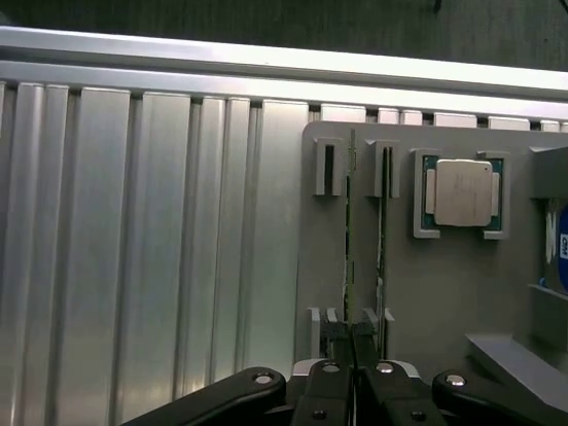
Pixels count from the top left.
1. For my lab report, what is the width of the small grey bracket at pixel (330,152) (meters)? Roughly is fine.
0.02 meters
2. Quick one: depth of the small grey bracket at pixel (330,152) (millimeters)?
It's about 258 millimeters away.
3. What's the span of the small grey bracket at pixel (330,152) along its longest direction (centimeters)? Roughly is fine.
I'd put the small grey bracket at pixel (330,152) at 4 centimeters.
